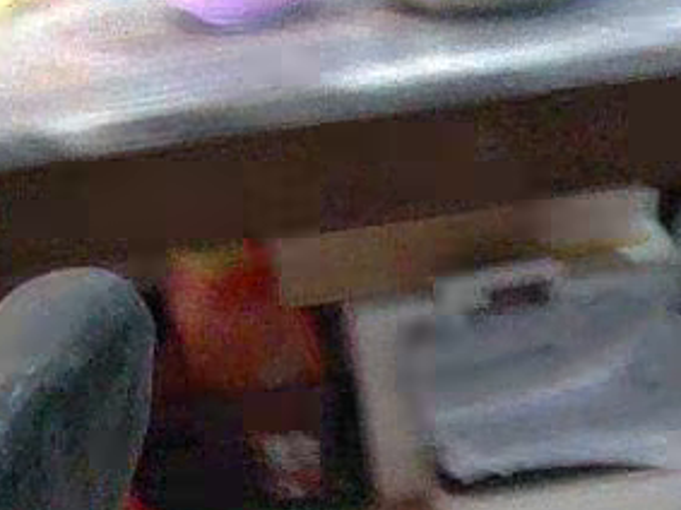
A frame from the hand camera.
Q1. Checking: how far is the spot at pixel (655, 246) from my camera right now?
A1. 43.3 in

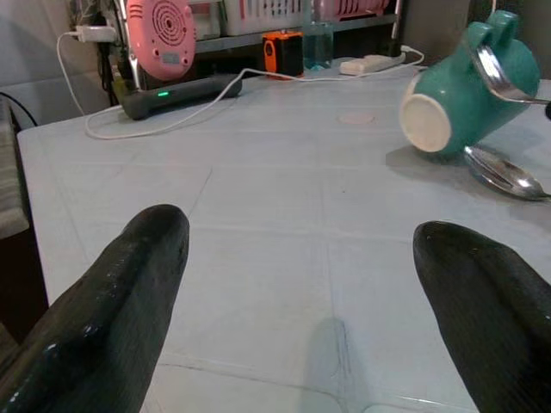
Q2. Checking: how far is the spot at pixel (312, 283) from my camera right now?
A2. 7.9 in

